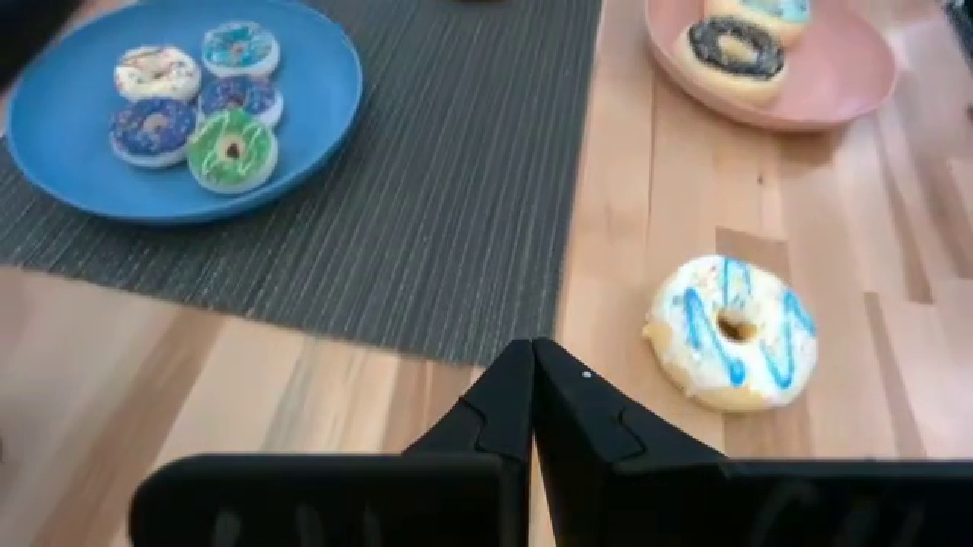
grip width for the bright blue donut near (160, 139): 0.046 metres.
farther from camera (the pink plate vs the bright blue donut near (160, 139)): The pink plate.
